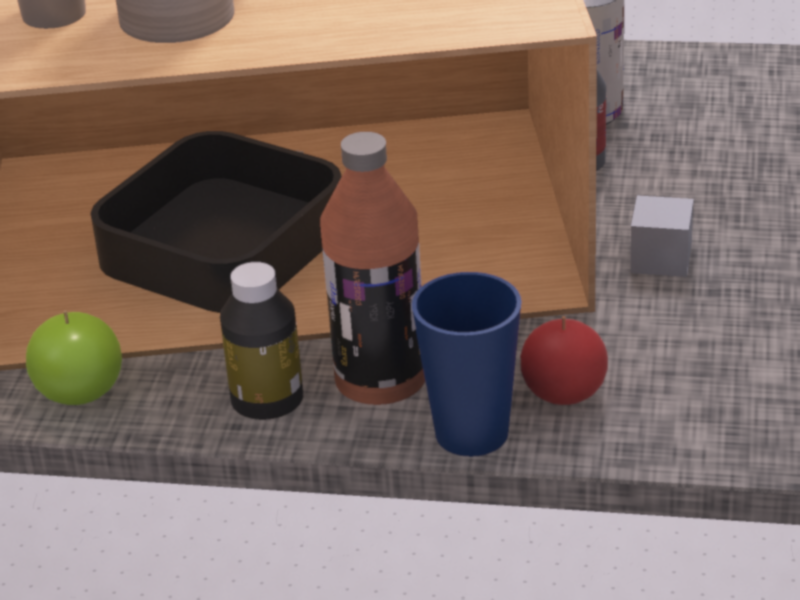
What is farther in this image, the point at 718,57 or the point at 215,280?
the point at 718,57

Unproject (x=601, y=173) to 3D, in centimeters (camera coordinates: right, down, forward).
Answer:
(16.7, -10.5, 163.4)

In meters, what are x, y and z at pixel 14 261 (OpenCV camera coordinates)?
(-0.305, -0.030, 1.563)

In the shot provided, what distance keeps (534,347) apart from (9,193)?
0.522 m

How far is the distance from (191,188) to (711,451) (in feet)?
1.714

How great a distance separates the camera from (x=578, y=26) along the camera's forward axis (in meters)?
1.356

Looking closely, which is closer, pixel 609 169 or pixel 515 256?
pixel 515 256

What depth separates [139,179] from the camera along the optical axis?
61.98 inches

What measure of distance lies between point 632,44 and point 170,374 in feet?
1.992

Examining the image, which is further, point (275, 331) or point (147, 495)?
point (147, 495)

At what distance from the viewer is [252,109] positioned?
1691 mm

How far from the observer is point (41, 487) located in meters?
2.496

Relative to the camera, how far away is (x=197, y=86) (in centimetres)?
167.4

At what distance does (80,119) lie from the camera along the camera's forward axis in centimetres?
168.1

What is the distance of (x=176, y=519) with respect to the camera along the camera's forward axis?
2433 millimetres

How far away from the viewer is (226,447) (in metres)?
1.367

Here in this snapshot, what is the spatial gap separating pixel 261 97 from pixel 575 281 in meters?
0.351
